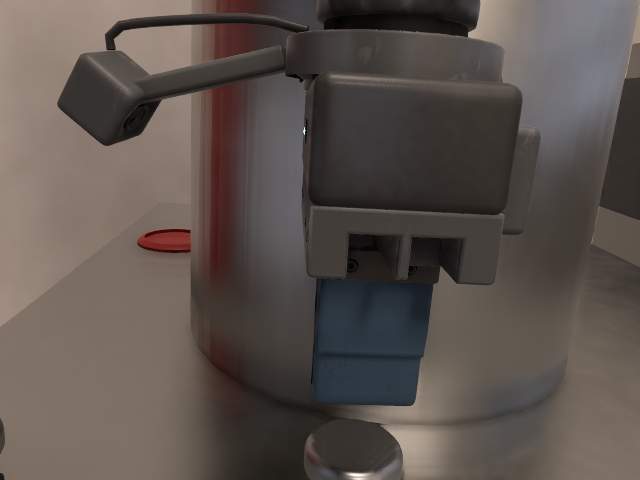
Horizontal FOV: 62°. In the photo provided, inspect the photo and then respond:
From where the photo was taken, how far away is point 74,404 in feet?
1.189

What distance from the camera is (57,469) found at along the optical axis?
300 mm

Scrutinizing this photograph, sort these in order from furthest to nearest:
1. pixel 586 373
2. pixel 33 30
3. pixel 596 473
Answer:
pixel 33 30 → pixel 586 373 → pixel 596 473

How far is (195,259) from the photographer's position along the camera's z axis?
1.458ft

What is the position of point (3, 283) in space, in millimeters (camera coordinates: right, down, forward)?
(-1253, 172, 2105)

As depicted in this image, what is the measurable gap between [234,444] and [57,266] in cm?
202.0

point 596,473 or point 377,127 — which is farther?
point 596,473

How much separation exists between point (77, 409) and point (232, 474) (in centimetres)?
12.5

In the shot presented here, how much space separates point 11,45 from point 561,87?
2078 mm

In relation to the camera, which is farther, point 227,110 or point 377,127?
point 227,110

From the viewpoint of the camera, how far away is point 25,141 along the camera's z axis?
196.9 cm

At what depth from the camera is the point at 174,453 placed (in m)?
0.320

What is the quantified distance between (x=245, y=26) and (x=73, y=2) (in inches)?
72.97

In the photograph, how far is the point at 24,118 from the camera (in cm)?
194.8

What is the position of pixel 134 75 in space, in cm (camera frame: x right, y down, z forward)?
(-6.5, -5.8, 18.7)

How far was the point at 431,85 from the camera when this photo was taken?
132 millimetres

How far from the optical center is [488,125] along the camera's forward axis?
5.31 inches

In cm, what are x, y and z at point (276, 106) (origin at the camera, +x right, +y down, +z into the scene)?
(-2.8, -8.5, 33.7)

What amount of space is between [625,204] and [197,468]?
4.633ft

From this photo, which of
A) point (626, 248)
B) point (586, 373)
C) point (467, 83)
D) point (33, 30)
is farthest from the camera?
point (33, 30)

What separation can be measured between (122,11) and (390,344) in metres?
2.015

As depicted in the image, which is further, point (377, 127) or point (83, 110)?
point (83, 110)

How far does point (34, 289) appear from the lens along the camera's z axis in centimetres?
211.7
